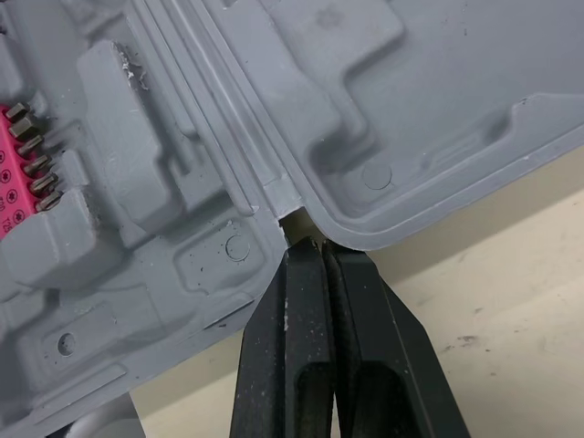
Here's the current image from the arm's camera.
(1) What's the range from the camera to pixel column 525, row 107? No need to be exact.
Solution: It's about 8 cm away.
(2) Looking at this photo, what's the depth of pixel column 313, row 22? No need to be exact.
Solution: It's 11 cm away.
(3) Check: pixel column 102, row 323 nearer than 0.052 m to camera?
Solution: no
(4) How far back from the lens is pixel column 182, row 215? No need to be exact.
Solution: Somewhere near 11 cm.
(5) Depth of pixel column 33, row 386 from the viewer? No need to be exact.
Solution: Pixel column 33, row 386 sits about 12 cm away.
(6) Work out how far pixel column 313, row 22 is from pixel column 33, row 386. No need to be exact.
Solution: Estimated: 15 cm.
